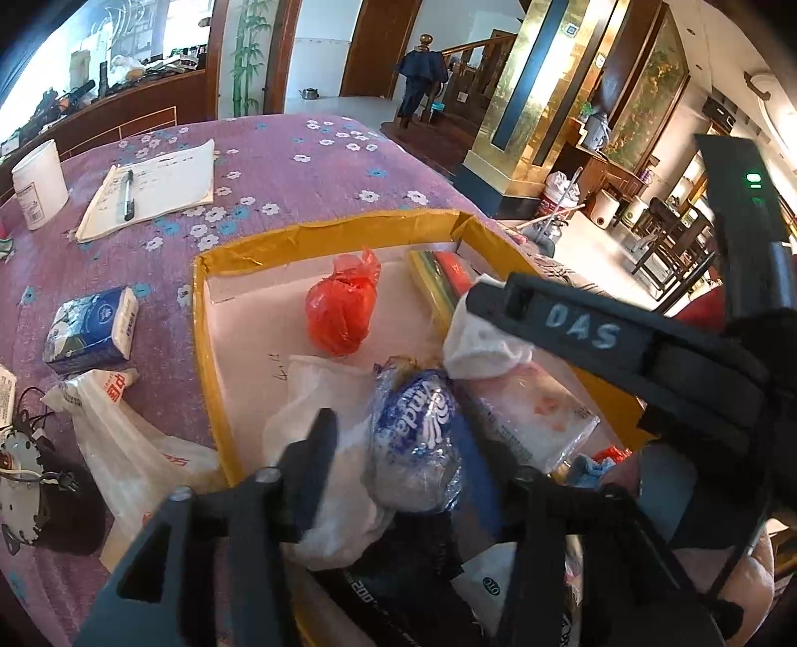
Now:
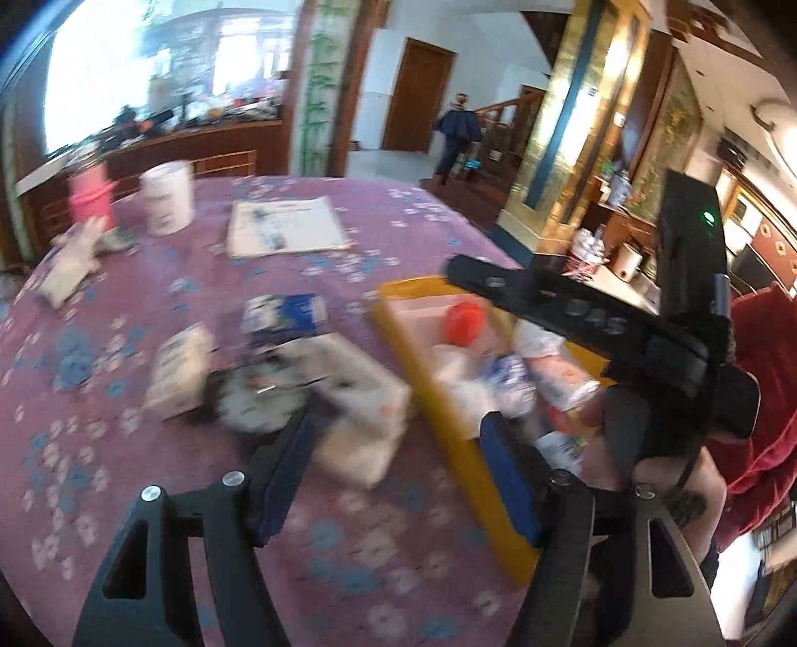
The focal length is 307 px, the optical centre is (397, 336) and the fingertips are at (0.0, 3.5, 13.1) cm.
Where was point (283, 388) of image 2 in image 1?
[25, 481]
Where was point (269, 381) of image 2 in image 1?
[17, 467]
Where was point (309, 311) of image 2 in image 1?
[111, 317]
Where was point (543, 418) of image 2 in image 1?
[487, 510]
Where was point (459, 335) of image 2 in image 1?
[320, 337]
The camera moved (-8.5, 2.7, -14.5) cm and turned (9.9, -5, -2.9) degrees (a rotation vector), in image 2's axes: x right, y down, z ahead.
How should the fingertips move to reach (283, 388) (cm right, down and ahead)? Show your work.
Match in image 1: (25, 481)
Lens distortion: too large to triangulate
Depth ≈ 18.9 cm
Right of the camera ≈ -7.5 cm
Down from the camera ≈ 3.4 cm
From the fingertips = (right, down, depth) − fingertips = (-7.5, 3.4, 18.9) − (0.0, 3.5, 13.1) = (-7.5, -0.1, 5.8) cm
Between the fingers? no
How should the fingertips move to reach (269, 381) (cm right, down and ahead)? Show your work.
Match in image 1: (17, 467)
Lens distortion: too large to triangulate
Depth ≈ 19.0 cm
Right of the camera ≈ -8.5 cm
Down from the camera ≈ 3.1 cm
From the fingertips = (right, down, depth) − fingertips = (-8.5, 3.1, 19.0) − (0.0, 3.5, 13.1) = (-8.5, -0.4, 5.9) cm
Between the fingers? no
